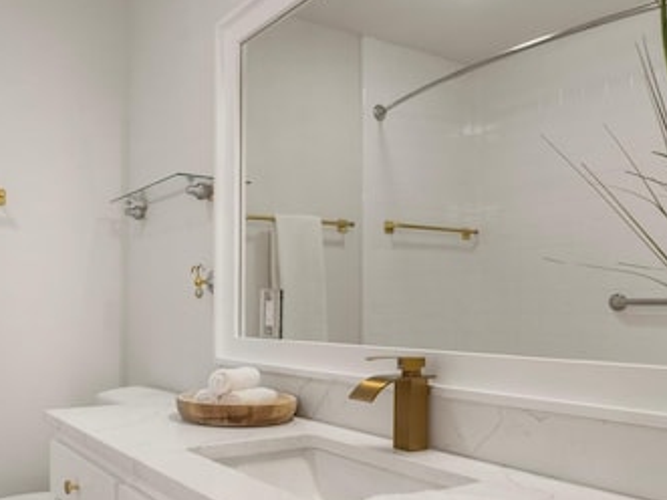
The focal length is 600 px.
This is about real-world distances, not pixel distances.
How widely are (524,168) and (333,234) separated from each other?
1.70 ft

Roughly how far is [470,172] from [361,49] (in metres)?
0.45

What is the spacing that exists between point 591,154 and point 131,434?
99 centimetres

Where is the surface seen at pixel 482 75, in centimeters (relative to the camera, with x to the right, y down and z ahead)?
(27, -32, 125)

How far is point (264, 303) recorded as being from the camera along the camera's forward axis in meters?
1.70

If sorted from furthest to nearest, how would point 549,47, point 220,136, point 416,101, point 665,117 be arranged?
point 220,136, point 416,101, point 549,47, point 665,117

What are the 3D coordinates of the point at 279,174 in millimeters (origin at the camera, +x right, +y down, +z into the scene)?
(-163, -209, 1719)

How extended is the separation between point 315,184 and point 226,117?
423 mm

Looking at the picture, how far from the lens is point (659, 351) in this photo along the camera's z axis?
0.96 m

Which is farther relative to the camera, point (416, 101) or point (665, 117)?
point (416, 101)

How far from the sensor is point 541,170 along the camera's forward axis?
116 centimetres

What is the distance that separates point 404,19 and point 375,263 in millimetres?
527

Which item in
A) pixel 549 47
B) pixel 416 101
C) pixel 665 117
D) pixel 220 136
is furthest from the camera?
pixel 220 136

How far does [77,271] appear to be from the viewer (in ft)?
7.39

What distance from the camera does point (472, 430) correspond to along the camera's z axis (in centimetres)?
112

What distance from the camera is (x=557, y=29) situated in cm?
116

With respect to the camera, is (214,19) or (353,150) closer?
(353,150)

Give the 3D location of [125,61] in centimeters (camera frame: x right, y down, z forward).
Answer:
(-87, -78, 247)

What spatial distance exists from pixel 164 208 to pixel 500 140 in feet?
4.25

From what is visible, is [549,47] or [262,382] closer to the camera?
[549,47]

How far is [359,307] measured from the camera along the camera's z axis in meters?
1.45

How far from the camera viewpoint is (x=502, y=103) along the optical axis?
4.01 feet

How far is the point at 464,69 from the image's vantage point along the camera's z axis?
128 centimetres
